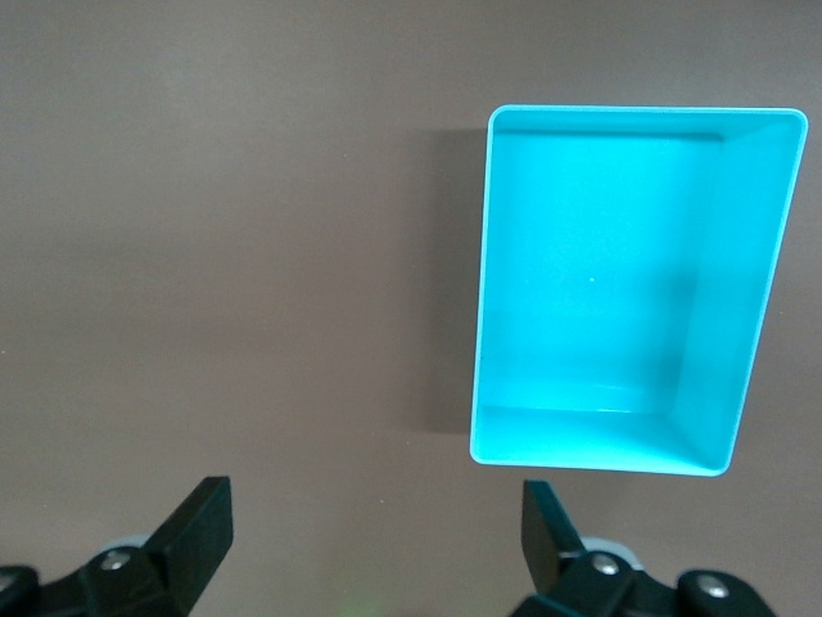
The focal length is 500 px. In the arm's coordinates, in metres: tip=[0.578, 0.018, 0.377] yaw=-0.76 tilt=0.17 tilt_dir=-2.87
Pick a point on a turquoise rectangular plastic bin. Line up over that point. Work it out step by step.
Turquoise rectangular plastic bin: at (632, 232)
Spot straight below the gripper: (430, 274)
Error right in the image ≈ 0.205 m
Error up in the image ≈ 0.046 m
Image right, in the arm's axes = (cos(yaw), sin(yaw)) = (cos(-0.76), sin(-0.76)) = (0.725, -0.689)
Image up, in the arm's axes = (-sin(yaw), cos(yaw)) = (0.689, 0.725)
Move = error right × image right + error up × image up = 0.205 × (0.725, -0.689) + 0.046 × (0.689, 0.725) = (0.180, -0.108) m
New position = tip + move = (0.578, 0.018) + (0.180, -0.108) = (0.758, -0.090) m
Length of the move = √(0.180² + (-0.108)²) = 0.210 m
Lined up before the move (within 0.02 m)? 0.210 ≥ 0.02, so no
